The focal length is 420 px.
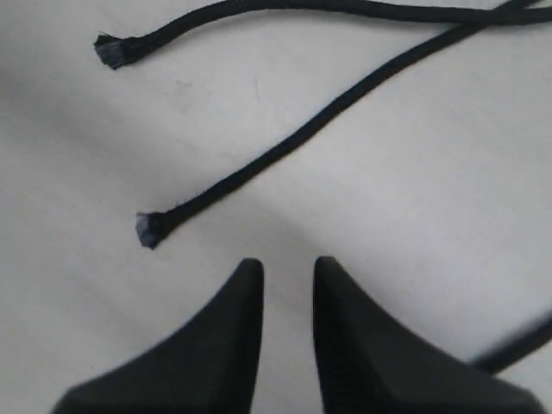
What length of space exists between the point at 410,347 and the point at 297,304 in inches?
5.17

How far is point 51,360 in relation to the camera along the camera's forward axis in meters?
0.206

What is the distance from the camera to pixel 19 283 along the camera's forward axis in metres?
0.207

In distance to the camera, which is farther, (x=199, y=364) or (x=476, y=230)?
(x=476, y=230)

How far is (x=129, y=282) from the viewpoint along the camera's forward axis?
0.671 ft

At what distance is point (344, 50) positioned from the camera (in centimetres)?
20.2

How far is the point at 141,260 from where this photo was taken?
0.204m

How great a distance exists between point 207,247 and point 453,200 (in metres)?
0.117

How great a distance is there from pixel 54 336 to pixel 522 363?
0.218 meters

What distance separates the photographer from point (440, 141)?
19.8cm

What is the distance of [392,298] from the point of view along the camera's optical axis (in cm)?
19.8

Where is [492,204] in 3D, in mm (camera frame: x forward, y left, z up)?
(196, -99, -6)

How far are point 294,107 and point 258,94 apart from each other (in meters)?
0.019

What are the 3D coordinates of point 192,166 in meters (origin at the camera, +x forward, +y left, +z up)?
(0.204, 0.040, 0.012)

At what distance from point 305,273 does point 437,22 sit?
13.0cm

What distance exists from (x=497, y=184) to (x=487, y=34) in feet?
0.229

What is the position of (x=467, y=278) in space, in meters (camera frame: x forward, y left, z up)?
(0.196, -0.088, -0.040)

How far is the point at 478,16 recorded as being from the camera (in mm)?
195

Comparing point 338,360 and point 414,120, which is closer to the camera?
point 338,360

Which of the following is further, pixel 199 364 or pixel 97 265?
pixel 97 265

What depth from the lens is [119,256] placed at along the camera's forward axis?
20.5cm
